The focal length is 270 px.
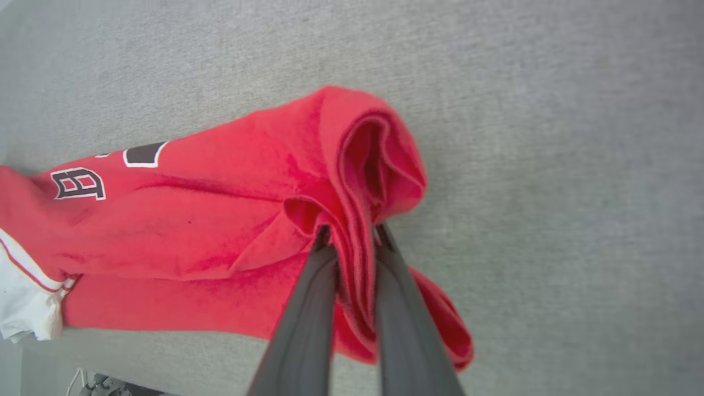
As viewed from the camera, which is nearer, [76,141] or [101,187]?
[101,187]

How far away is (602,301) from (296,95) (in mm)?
177

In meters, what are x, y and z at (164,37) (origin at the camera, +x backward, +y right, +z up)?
(-0.190, -0.133, 0.113)

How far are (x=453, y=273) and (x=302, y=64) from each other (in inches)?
5.40

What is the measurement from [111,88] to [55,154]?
3.23 inches

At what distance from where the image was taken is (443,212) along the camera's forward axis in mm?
129

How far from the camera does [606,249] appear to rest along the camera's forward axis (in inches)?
4.33

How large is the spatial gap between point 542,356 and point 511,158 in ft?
0.290

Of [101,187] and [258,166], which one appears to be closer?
[258,166]

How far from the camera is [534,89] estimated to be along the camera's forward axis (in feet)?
0.393

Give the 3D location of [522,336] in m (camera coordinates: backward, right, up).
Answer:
(-0.118, 0.077, -0.063)

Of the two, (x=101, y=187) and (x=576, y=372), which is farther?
(x=101, y=187)

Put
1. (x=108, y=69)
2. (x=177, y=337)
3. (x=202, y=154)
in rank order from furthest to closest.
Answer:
(x=108, y=69), (x=177, y=337), (x=202, y=154)

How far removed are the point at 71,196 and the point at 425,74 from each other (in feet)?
0.872

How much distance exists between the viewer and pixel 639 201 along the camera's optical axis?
0.351ft

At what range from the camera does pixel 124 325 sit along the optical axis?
7.47 inches

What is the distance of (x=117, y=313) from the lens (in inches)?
7.40

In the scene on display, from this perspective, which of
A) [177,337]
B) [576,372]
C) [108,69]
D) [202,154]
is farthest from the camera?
[108,69]

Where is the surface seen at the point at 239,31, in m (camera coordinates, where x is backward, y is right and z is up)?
(-0.169, -0.069, 0.104)

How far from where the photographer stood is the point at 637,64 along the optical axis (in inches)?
4.29

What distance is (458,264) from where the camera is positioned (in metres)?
0.127

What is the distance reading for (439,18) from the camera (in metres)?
0.134

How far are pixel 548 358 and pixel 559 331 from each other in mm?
13
